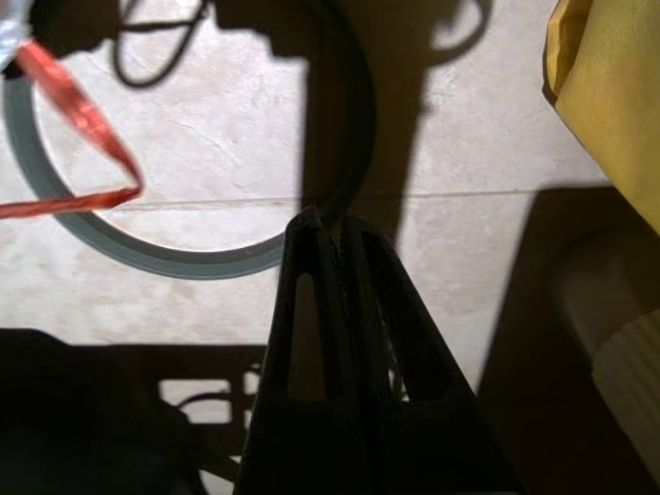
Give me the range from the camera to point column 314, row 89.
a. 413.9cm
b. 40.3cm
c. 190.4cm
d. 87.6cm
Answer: b
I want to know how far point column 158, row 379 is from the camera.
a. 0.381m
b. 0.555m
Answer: b
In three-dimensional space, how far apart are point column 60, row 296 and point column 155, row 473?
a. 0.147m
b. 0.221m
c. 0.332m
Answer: b
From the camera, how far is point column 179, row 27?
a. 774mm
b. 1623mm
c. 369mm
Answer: c
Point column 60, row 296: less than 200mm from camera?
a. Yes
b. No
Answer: b
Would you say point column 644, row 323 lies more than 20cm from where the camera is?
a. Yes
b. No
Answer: a
